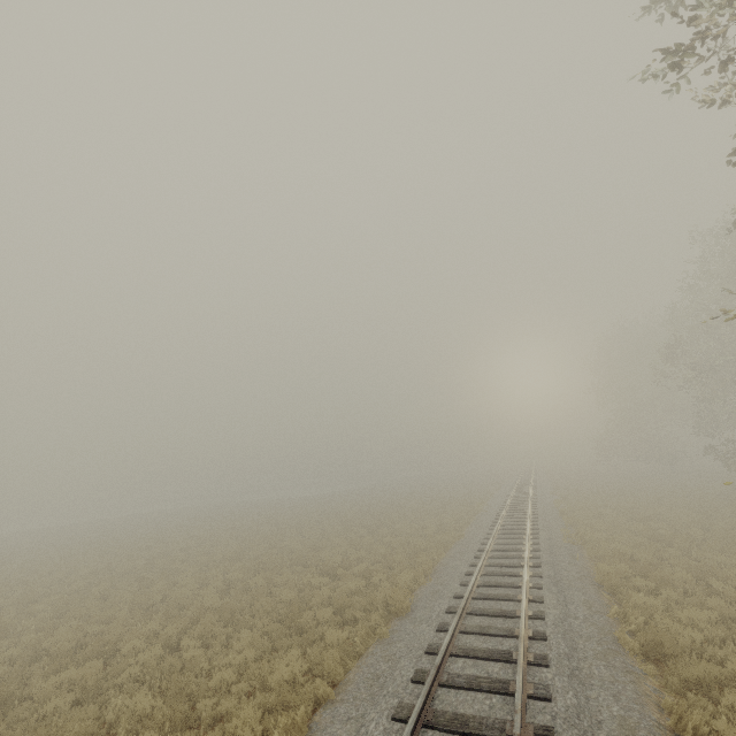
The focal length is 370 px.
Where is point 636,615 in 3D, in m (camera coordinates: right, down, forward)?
(6.84, 6.31, 9.37)

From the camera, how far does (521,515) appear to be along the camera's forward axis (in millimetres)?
22953

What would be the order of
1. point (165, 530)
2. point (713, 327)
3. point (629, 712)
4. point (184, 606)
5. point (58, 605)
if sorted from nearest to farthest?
point (629, 712)
point (184, 606)
point (58, 605)
point (713, 327)
point (165, 530)

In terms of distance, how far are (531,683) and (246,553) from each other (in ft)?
59.8

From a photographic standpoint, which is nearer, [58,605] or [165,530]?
[58,605]

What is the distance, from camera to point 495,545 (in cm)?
1653

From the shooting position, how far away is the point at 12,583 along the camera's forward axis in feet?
63.6

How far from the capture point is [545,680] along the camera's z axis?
6.81 m

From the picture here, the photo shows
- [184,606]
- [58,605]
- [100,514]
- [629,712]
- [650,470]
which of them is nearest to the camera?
[629,712]

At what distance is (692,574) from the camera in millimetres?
12008

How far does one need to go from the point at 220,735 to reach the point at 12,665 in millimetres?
9200

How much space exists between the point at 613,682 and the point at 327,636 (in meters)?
7.12

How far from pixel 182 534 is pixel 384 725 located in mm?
30754

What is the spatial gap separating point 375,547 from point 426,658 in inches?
450

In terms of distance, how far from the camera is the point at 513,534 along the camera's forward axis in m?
18.3

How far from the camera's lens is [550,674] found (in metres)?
6.96

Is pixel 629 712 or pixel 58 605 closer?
pixel 629 712

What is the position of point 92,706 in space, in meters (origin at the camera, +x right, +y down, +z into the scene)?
(-5.91, 7.27, 7.90)

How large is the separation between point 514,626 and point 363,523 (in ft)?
66.7

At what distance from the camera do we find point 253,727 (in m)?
6.62

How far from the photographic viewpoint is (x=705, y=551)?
13.7 m

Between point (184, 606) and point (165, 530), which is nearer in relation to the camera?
point (184, 606)
